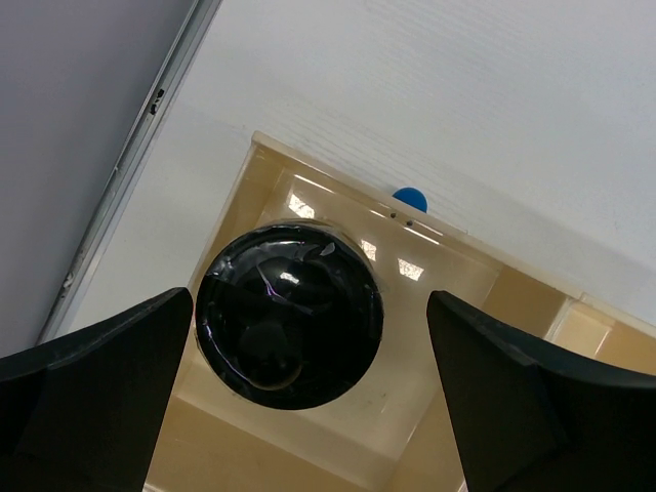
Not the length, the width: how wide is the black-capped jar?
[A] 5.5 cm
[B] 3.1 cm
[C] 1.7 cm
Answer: A
